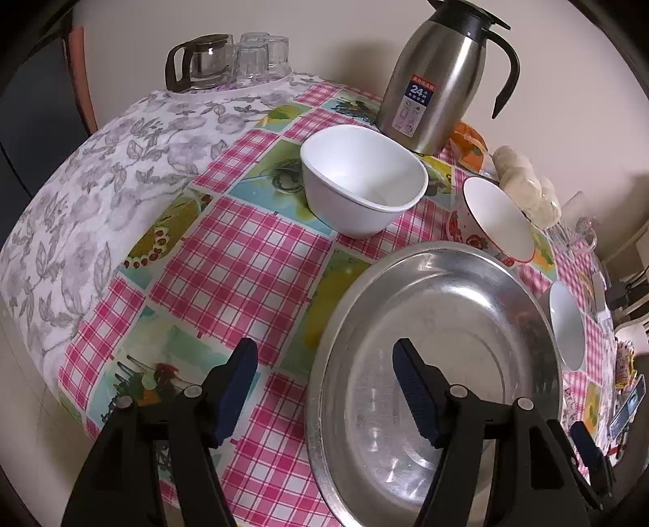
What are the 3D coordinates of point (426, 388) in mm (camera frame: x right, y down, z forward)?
(36, 38, 76)

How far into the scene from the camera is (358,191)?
265 mm

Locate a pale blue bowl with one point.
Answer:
(565, 324)

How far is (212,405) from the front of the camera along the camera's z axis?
66 millimetres

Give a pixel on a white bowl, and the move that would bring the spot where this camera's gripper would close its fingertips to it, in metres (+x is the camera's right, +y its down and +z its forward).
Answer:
(364,183), offset (0.047, -0.142, 0.132)

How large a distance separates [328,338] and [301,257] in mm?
102

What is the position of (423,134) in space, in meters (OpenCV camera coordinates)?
(0.149, -0.215, 0.306)

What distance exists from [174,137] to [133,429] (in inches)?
14.22

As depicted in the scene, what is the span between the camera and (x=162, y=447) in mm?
119

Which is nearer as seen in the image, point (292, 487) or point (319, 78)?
point (292, 487)

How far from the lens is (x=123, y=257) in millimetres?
182

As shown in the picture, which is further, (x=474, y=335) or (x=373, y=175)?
(x=373, y=175)

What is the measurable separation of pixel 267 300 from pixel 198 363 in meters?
0.074

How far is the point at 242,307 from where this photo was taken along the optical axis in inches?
7.38

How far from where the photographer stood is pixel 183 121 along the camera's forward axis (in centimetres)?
28.5

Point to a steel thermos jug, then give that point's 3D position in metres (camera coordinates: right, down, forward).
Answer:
(437, 82), at (0.153, -0.263, 0.228)

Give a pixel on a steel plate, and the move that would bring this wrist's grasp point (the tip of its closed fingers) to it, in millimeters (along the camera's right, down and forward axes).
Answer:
[445,303], offset (100, -14, 54)

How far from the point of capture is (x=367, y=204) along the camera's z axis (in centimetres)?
17.3

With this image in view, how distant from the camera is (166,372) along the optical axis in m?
0.152

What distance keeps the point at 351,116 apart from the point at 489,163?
0.821ft

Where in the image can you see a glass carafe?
(203, 61)

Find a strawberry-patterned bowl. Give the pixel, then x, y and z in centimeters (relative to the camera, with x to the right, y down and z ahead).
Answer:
(494, 219), at (21.7, -7.6, 25.6)

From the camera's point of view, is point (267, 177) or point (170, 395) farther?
point (267, 177)
